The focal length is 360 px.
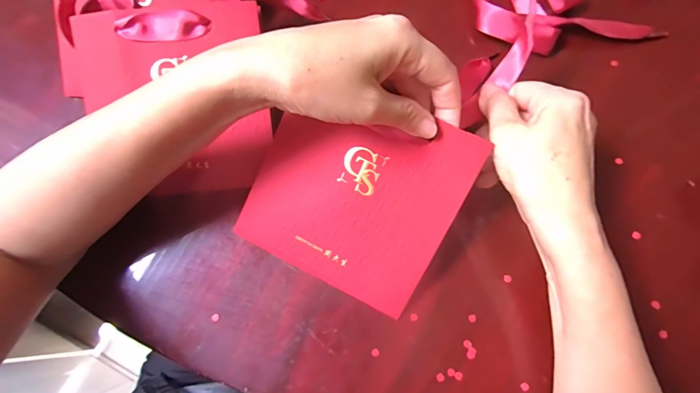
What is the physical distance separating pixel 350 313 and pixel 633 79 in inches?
12.16

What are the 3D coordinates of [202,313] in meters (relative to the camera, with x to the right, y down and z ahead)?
(-0.111, 0.088, 0.269)

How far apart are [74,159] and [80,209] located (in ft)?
0.124

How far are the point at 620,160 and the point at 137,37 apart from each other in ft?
1.269

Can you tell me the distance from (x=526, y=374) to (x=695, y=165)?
21.6 centimetres

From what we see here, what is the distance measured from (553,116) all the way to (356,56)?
12.4 cm

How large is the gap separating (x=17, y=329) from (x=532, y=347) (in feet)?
1.127

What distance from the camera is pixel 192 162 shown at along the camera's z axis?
27.9cm

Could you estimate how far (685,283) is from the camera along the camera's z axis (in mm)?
262

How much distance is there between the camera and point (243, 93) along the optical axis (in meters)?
0.183

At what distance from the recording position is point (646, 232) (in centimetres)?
27.3

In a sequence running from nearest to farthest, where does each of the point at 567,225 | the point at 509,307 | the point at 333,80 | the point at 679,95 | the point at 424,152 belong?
the point at 333,80, the point at 567,225, the point at 424,152, the point at 509,307, the point at 679,95

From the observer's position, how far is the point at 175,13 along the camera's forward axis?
0.260 m

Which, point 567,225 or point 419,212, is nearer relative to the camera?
point 567,225

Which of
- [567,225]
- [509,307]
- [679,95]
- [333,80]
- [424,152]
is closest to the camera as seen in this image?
[333,80]

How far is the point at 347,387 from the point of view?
0.251 m

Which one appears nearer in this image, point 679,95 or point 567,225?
point 567,225

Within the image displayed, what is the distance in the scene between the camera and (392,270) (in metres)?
0.254

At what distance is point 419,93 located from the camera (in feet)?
0.731

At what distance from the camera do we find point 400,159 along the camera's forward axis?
9.45 inches

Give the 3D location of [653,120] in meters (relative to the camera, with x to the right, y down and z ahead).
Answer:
(0.252, -0.063, 0.296)

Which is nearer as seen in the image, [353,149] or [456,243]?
[353,149]

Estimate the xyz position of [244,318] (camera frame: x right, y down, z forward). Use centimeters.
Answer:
(-7.9, 9.1, 26.6)
